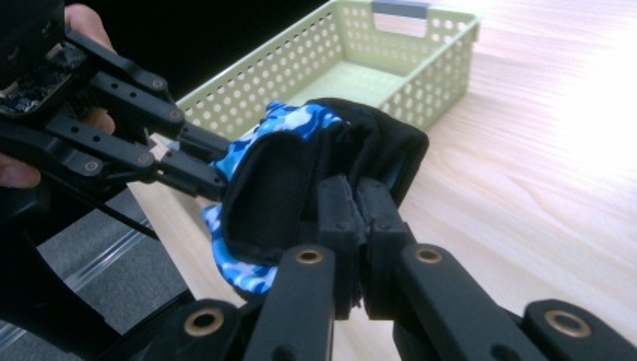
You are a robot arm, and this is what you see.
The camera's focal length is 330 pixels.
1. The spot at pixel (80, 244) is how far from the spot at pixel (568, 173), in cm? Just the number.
163.2
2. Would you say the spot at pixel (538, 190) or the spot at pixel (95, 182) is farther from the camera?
spot at pixel (538, 190)
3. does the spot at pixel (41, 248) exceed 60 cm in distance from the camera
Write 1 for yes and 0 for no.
1
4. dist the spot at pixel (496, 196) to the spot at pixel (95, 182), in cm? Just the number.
28.0
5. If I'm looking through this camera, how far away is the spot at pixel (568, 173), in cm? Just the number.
26.5
